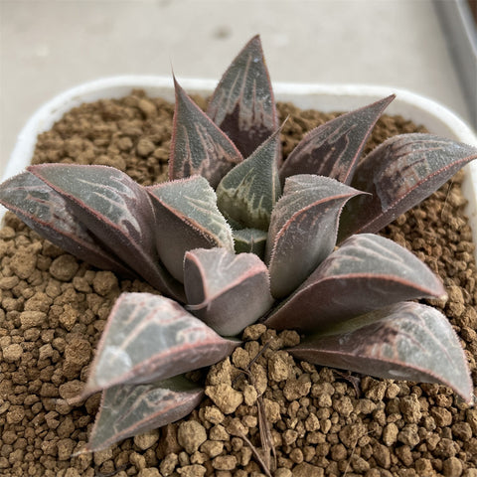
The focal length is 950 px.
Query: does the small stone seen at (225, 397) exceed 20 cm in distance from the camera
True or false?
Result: False
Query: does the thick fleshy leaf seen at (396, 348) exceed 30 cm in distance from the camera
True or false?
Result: False
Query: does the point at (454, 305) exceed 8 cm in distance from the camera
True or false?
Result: True
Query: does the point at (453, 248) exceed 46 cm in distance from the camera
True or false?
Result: False
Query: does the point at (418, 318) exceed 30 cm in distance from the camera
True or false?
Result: False
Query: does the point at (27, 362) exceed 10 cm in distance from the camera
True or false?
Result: True
